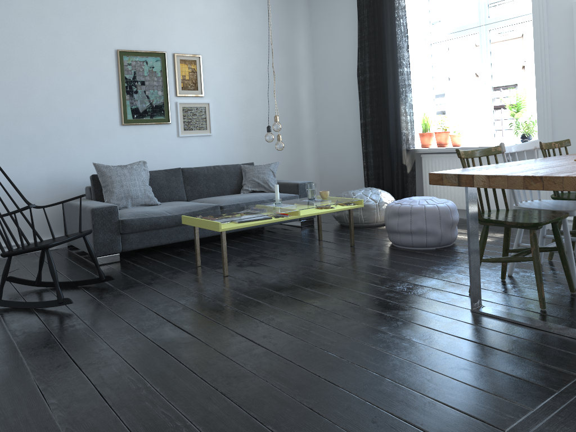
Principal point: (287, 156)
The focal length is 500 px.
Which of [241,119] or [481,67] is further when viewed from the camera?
[241,119]

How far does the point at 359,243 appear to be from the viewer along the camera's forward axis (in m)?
4.36

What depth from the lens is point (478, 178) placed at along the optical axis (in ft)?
7.70

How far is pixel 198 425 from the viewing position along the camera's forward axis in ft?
5.36

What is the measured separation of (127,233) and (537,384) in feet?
11.0

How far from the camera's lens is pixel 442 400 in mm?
1698

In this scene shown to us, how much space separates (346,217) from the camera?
203 inches

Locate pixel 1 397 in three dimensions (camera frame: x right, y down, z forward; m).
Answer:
(-1.10, 0.93, 1.91)

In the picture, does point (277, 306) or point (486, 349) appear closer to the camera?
point (486, 349)

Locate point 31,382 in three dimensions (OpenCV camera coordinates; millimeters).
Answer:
(-1045, 921, 2021)

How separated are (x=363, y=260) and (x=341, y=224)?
1579 mm

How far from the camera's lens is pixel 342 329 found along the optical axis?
2394 millimetres

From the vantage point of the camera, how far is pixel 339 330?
2.38 metres

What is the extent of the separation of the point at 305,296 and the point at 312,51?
4.65 m

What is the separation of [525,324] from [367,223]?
2820 millimetres

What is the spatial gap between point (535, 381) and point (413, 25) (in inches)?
188

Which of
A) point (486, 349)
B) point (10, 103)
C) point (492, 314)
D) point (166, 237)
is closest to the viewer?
point (486, 349)

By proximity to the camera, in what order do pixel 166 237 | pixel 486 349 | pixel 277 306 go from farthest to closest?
pixel 166 237
pixel 277 306
pixel 486 349

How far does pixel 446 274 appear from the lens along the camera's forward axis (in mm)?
3233

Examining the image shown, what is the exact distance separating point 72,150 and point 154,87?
1.13m

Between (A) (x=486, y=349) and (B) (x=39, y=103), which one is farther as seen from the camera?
(B) (x=39, y=103)

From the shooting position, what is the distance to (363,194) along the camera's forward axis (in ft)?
17.0

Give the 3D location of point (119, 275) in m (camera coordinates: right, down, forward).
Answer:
(-1.26, 0.89, 3.71)
